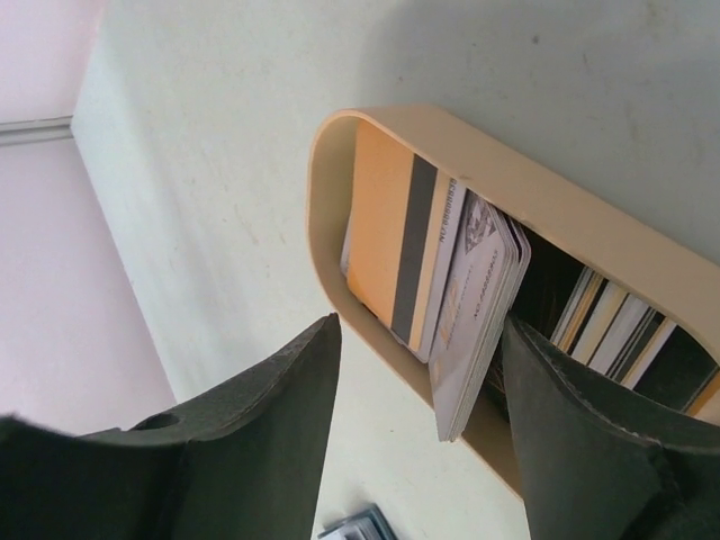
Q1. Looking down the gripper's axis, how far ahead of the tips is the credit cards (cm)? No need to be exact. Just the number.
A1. 1

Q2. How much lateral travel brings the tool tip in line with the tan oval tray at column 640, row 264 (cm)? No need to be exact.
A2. right: 6

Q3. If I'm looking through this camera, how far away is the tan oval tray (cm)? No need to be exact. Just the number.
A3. 13

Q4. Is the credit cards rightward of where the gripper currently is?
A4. yes

